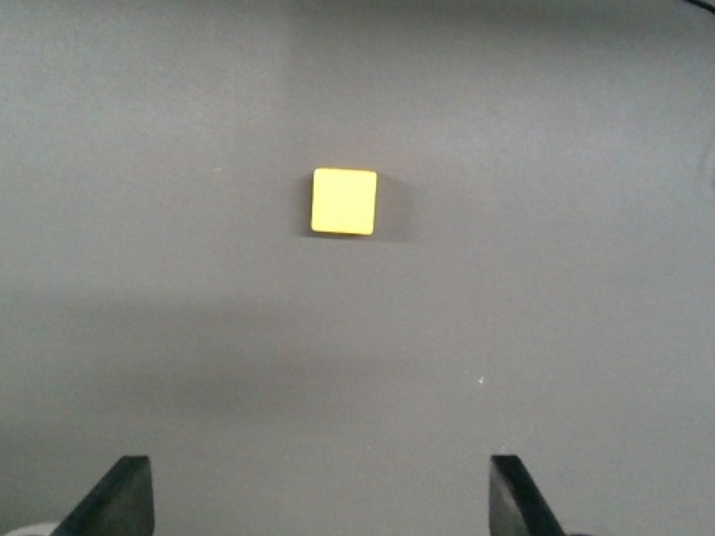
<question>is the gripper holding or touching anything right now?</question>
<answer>no, the gripper is open and isn't holding or touching anything.</answer>
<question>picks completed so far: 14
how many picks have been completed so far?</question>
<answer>14 picks have been completed so far.</answer>
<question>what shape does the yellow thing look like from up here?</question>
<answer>a square with slightly rounded corners</answer>
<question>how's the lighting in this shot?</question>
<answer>it's a bit dim and uneven, with soft shadows on the grey surface.</answer>
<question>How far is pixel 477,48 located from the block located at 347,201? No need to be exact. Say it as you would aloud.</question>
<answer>Eighteen centimetres.</answer>
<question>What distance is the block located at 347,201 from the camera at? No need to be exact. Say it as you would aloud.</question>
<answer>Forty-seven centimetres.</answer>
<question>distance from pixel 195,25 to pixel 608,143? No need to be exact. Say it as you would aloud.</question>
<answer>Thirty-seven centimetres.</answer>
